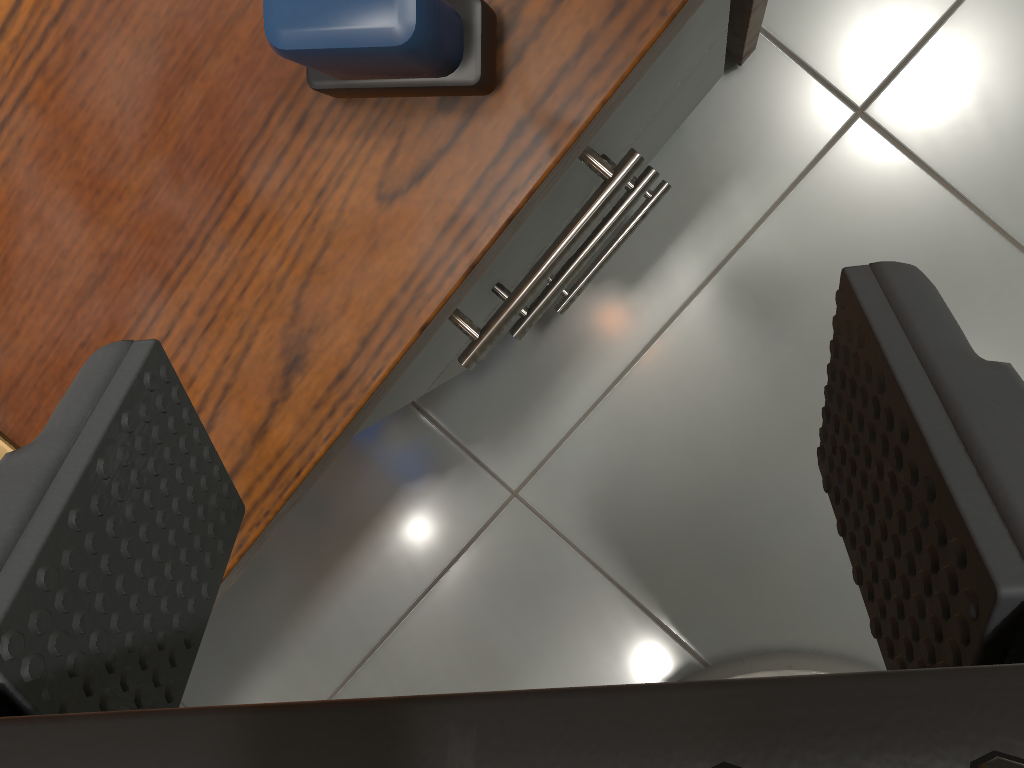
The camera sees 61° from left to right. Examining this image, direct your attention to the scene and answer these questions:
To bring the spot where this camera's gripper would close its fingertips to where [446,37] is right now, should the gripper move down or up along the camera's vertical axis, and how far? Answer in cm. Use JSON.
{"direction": "up", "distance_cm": 10.4}

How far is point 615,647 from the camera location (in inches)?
44.04

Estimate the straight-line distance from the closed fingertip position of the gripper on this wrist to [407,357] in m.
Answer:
0.195

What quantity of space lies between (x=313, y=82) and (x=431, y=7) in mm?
62

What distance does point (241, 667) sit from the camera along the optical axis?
1252 millimetres

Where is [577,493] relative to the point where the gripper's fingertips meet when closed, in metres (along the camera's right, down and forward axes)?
(0.084, 0.136, 0.962)

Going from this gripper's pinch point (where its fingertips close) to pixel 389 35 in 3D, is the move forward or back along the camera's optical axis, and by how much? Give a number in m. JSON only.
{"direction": "forward", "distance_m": 0.100}

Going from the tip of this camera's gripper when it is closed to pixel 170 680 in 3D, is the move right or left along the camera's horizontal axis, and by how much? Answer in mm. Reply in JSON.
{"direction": "left", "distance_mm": 46}

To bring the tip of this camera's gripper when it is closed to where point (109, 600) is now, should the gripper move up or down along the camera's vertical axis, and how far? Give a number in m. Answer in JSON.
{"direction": "down", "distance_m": 0.024}

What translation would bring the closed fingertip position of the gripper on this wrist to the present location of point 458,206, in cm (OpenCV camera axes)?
(-1.7, -6.4, 16.7)

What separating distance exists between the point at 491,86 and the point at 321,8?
6.6 cm

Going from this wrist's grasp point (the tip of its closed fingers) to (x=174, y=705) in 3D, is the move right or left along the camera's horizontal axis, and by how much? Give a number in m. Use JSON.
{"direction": "left", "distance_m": 0.046}

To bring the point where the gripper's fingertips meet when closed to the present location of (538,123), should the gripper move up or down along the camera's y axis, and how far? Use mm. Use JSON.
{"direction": "up", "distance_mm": 89}

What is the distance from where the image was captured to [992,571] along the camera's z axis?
76 mm

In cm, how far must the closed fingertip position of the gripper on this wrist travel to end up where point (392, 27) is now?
14.2

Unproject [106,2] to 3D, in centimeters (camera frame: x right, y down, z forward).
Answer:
(-14.7, -13.9, 31.3)

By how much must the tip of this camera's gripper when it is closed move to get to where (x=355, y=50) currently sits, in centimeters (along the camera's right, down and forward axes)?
(-4.2, -9.4, 10.5)

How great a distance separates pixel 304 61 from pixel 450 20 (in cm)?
4.4

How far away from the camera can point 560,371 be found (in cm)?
107.0

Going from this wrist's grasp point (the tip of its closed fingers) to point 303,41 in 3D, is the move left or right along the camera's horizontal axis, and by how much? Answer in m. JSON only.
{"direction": "left", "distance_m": 0.056}
